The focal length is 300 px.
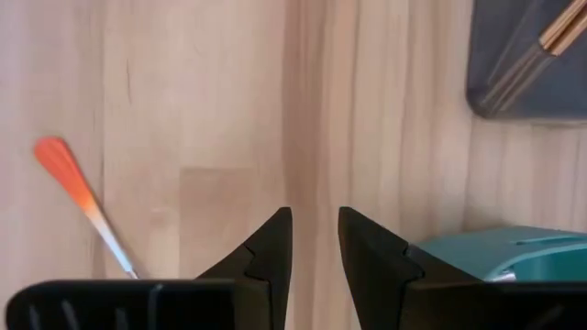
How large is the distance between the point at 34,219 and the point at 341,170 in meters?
0.196

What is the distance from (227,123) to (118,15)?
9.2 centimetres

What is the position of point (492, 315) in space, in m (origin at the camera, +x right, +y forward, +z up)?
(0.026, 0.039, -0.020)

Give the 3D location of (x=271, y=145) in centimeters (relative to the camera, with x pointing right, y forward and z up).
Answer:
(-1.4, 20.0, 1.4)

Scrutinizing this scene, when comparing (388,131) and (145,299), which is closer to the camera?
(145,299)

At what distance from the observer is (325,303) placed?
0.212 m

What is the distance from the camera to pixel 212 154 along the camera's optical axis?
0.195 meters

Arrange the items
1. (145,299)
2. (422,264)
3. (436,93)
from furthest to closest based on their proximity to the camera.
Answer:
1. (436,93)
2. (422,264)
3. (145,299)

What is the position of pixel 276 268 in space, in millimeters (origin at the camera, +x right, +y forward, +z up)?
(-3, 64, -22)

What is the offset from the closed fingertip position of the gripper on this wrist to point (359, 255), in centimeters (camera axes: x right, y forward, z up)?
(0.9, -2.5, -0.7)

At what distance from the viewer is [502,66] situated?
195 millimetres

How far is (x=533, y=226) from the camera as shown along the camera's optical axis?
21.9cm

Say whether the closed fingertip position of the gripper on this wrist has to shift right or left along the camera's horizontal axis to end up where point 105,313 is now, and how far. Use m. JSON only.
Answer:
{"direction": "left", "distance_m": 0.033}

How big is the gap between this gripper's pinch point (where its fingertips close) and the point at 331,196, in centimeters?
10.1

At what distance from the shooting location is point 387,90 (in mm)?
211

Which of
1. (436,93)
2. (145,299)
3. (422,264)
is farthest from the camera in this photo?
(436,93)

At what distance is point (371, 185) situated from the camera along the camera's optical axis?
0.698ft

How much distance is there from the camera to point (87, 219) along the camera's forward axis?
18.5 cm

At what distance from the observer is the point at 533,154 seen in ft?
0.760

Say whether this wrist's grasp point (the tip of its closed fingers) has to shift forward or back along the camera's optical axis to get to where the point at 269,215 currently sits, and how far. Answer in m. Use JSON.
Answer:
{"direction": "forward", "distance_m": 0.094}

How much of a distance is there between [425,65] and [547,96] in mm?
75

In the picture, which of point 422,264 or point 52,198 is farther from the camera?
point 52,198

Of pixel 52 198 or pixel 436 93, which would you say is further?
pixel 436 93

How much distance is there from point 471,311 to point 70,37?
23.3 centimetres

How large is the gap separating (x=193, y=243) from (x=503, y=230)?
0.220 m

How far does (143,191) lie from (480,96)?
0.238m

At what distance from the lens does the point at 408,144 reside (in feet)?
0.707
